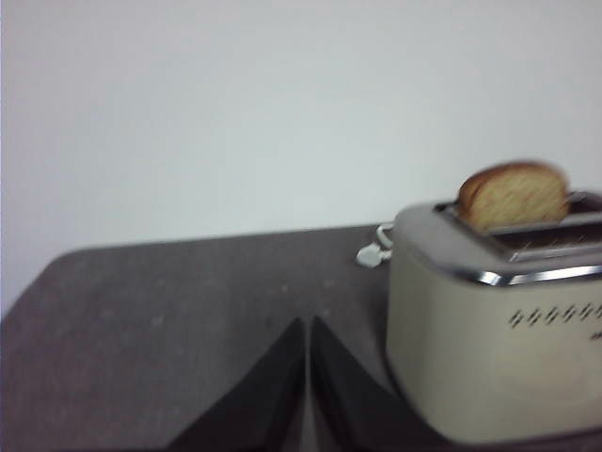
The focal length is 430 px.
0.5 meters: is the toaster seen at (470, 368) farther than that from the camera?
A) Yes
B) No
B)
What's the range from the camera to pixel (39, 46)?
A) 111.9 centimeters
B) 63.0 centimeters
B)
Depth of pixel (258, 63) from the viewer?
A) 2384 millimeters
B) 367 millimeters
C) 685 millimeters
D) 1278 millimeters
C)
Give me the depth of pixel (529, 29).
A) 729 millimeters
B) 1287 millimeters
A)
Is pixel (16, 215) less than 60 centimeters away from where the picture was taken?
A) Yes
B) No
B)
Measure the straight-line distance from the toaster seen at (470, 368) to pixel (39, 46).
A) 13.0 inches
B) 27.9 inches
B)
